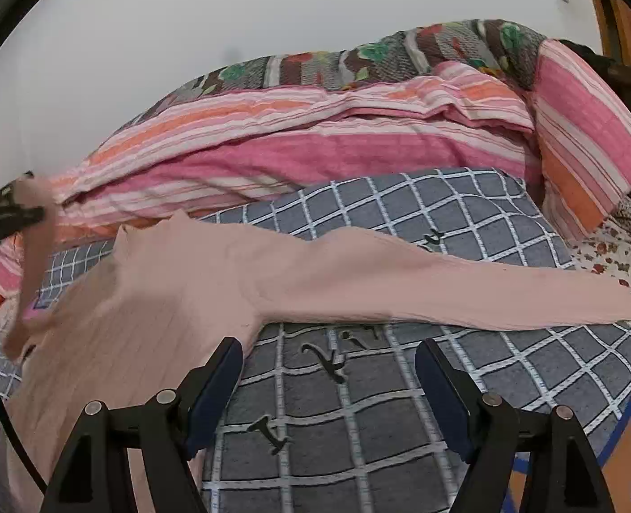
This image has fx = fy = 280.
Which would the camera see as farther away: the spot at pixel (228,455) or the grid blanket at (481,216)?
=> The grid blanket at (481,216) is further away.
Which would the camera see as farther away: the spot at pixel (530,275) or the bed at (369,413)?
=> The spot at pixel (530,275) is further away.
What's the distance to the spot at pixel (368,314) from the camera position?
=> The spot at pixel (368,314) sits about 20.5cm away.
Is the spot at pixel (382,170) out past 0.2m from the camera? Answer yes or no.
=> Yes.
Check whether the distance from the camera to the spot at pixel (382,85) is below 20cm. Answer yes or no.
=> No.
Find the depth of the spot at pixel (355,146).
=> Maybe 34.0cm.
